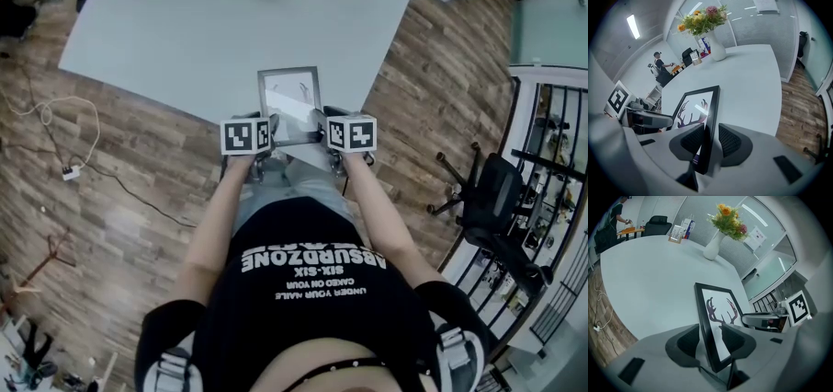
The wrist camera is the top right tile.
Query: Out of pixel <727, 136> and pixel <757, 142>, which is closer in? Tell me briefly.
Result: pixel <757, 142>
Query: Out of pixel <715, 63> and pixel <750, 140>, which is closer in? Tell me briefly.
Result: pixel <750, 140>
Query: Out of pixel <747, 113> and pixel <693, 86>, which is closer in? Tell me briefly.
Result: pixel <747, 113>
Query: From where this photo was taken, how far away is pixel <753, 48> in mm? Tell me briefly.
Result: It's about 330 mm away.
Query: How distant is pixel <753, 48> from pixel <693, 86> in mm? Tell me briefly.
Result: Around 555 mm, point to point.
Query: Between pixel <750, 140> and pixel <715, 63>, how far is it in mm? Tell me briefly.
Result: Around 420 mm, point to point.
